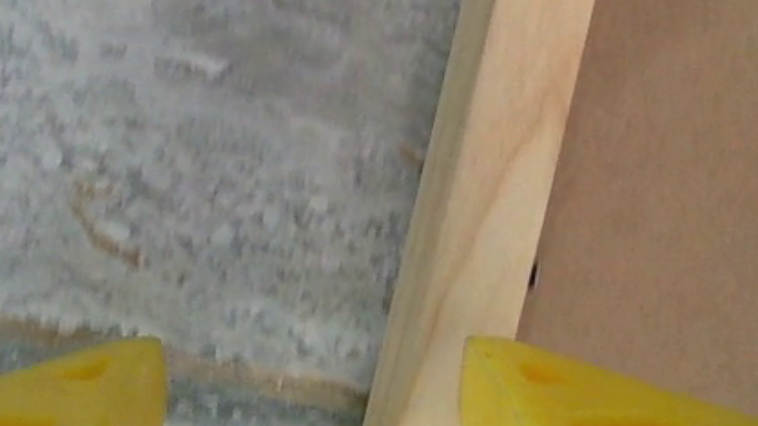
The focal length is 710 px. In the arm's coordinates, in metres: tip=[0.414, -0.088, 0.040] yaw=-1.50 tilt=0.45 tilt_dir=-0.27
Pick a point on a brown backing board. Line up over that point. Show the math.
Brown backing board: at (706, 243)
Where the gripper would land: (290, 324)
Gap right in the picture ≈ 0.074 m
Gap up in the picture ≈ 0.010 m
Picture right, in the arm's axes = (cos(yaw), sin(yaw)) = (cos(-1.50), sin(-1.50)) = (0.071, -0.997)
Picture up, in the arm's axes = (-sin(yaw), cos(yaw)) = (0.997, 0.071)
Move = gap right · picture right + gap up · picture up = 0.074 · (0.071, -0.997) + 0.010 · (0.997, 0.071) = (0.015, -0.073) m
Goal = tip + move = (0.414, -0.088) + (0.015, -0.073) = (0.429, -0.161) m
Length of the move = √(0.015² + (-0.073)²) = 0.075 m
Lined up already (within 0.02 m)? 0.075 ≥ 0.02, so no
